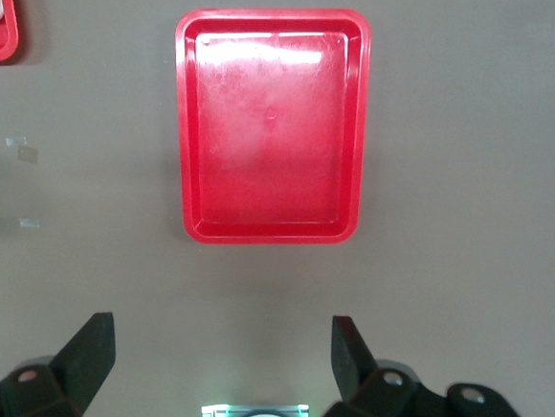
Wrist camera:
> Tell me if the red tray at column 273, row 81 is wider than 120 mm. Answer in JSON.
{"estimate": true}
